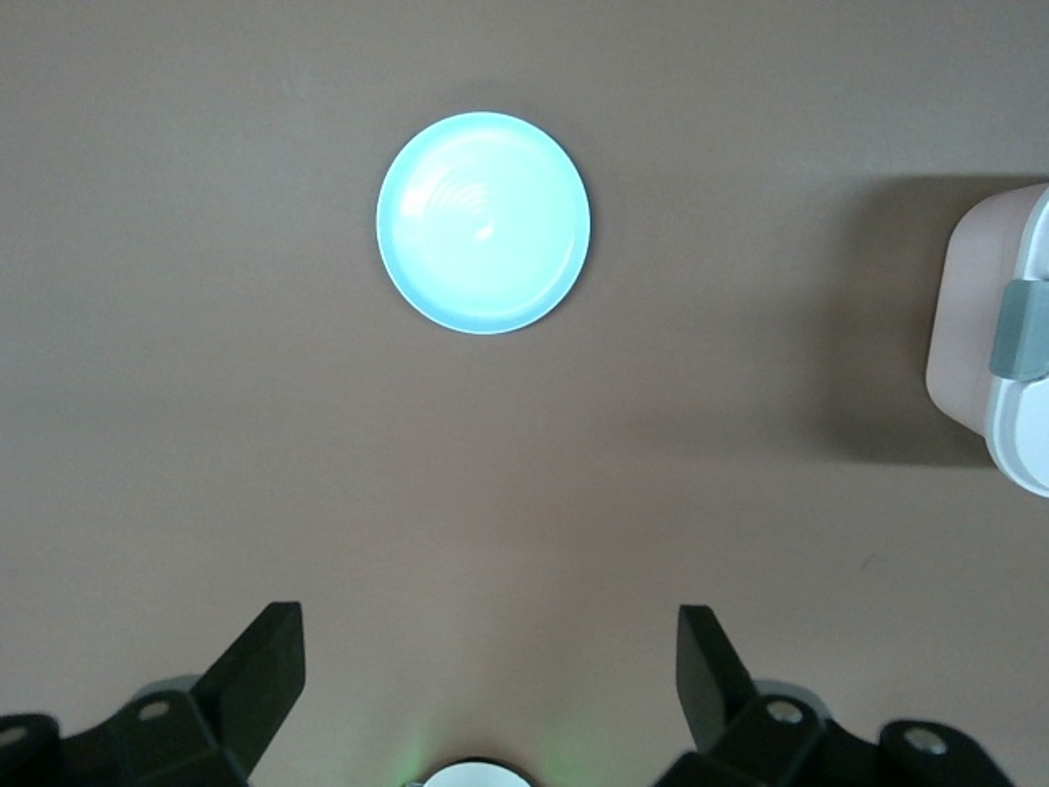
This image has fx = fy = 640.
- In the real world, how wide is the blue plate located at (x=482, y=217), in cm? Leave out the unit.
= 18
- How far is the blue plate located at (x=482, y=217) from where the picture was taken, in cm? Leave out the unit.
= 55
